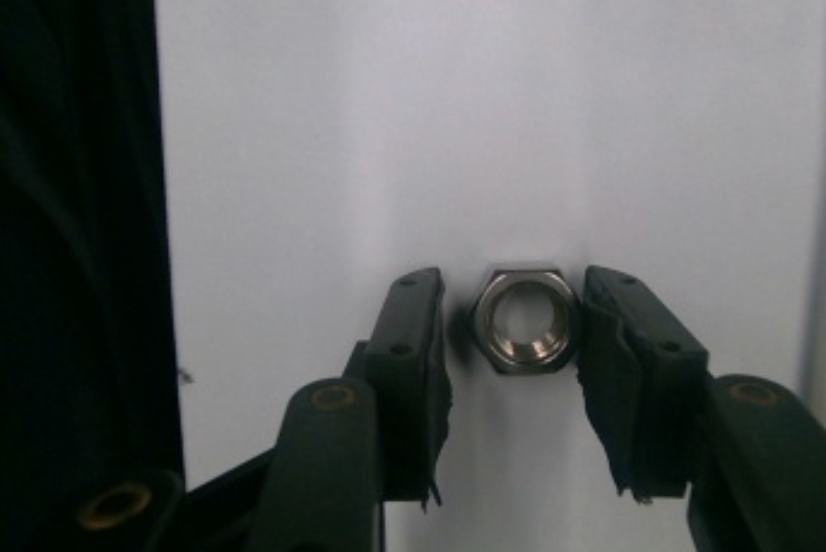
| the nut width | 2 cm |
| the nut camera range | 9 cm |
